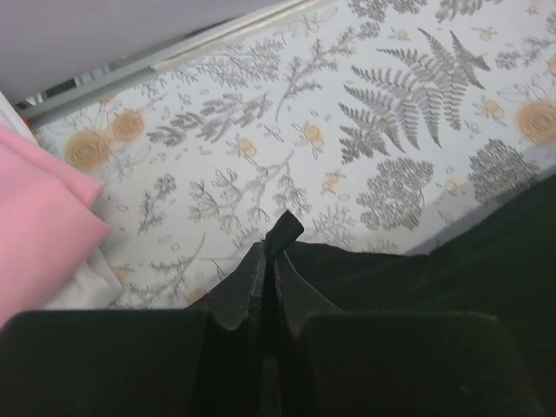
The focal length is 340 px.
Distance between the pink t-shirt near <35, 226> and pixel <473, 311> please
[mm] A rough figure will do.
294 mm.
Where along the depth axis is pixel <169, 208>, counting from the camera (mm)? A rough figure will do.
282 mm.
How much distance separates the camera from the pink t-shirt near <35, 226> (mm)? A rough figure will do.
207 mm.
What depth does the camera see pixel <403, 147> at (mm)? A rough figure will do.
284 mm.
What distance separates pixel <506, 33> from the camera (mm)? A rough figure will do.
300 mm.
Could you estimate how far pixel <473, 311> is from the camera (mm)? A rough figure will do.
236 mm.
